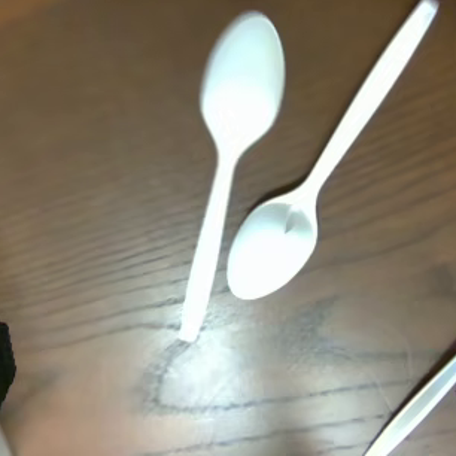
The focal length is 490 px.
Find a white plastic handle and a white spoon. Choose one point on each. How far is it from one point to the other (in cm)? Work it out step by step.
White plastic handle: pixel (392, 61), depth ≈ 22.3 cm
White spoon: pixel (276, 239), depth ≈ 24.4 cm
Gap in the image plane ≈ 9.9 cm
Depth gap = 24.4 − 22.3 = 2.1 cm
Distance = √(gap in the image plane² + depth gap²) = √(9.9² + 2.1²) = 10.1 cm
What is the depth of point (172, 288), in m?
0.26
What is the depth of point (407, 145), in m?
0.23
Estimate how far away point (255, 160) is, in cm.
23.9
